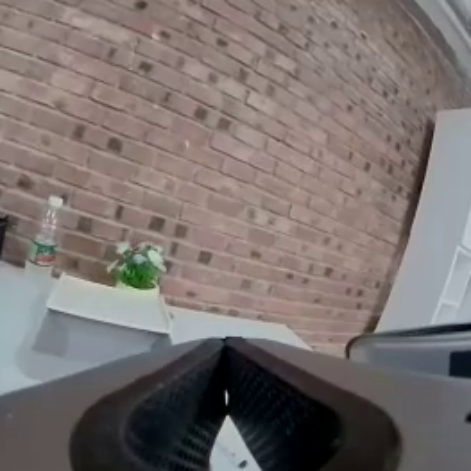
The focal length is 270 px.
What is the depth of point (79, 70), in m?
0.66
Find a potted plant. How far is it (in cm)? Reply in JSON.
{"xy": [138, 267], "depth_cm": 65.0}
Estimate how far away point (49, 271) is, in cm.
59.4
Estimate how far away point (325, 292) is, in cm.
104.9
